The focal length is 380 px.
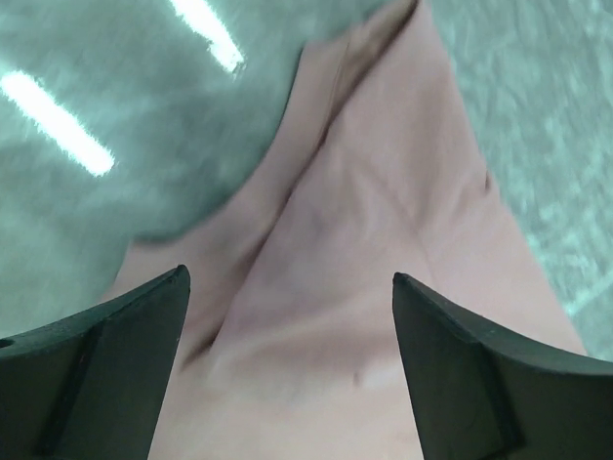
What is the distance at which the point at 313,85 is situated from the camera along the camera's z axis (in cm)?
20.6

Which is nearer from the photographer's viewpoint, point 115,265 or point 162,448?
point 115,265

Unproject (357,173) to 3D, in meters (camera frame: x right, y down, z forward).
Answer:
(0.031, -0.035, 0.235)

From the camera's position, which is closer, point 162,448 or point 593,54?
point 593,54

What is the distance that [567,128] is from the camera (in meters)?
0.270

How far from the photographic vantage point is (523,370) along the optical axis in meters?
0.061

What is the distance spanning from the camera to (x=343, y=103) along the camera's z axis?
0.706 feet

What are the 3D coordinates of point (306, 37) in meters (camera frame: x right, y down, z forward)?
(0.000, -0.099, 0.196)

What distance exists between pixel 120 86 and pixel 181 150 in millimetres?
40

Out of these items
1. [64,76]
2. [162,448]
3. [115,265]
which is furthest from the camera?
[162,448]

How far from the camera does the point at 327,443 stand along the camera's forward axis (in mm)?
329

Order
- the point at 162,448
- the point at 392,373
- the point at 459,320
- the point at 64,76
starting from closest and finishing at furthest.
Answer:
the point at 459,320 < the point at 64,76 < the point at 162,448 < the point at 392,373

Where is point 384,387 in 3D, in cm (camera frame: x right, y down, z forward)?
(6.6, 13.4, 32.2)

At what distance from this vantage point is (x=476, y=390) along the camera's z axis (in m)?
0.076

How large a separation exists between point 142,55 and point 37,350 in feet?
0.500

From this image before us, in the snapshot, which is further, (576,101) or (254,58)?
(576,101)

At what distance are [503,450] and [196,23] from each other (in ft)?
0.646

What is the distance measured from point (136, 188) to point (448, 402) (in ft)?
0.582

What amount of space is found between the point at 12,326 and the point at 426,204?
0.260 metres

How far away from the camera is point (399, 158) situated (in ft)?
0.786

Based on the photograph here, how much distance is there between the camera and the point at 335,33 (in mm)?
200

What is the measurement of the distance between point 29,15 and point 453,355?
8.14 inches

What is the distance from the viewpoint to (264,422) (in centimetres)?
29.7
